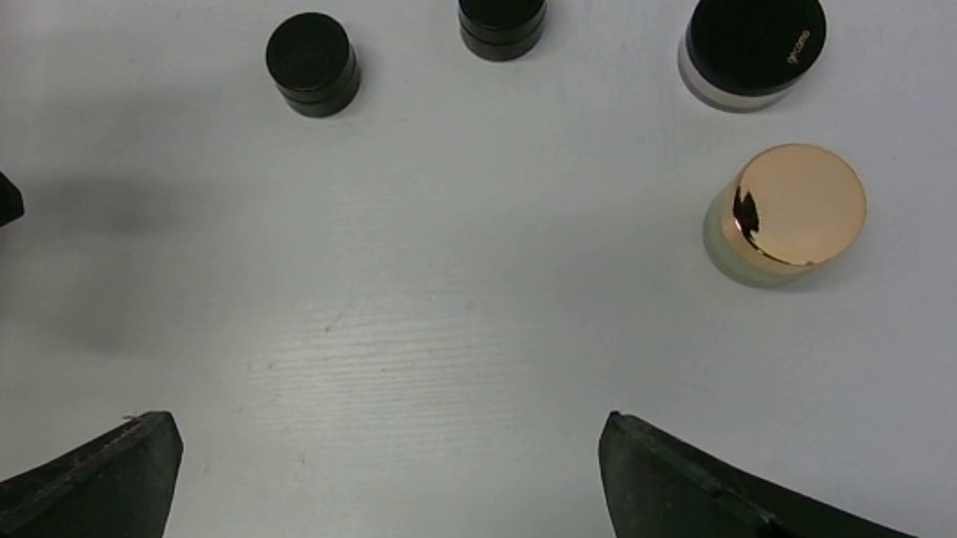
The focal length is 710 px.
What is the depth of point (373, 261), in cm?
37.3
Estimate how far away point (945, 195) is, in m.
0.335
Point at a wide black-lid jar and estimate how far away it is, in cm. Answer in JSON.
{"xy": [752, 40], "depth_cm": 33.4}
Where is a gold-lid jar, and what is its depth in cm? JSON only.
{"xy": [787, 211], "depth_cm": 30.3}
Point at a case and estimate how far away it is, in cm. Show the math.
Position in the image: (312, 63)
Edge pixels: (290, 18), (337, 112)
Size in the image = sqrt((337 - 290)^2 + (112 - 18)^2) = 105 px
Actual size ≈ 5.3 cm
Depth = focal length * actual size / size in the image = 710 * 5.3 / 105 = 35.8 cm
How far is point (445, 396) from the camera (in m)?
0.357
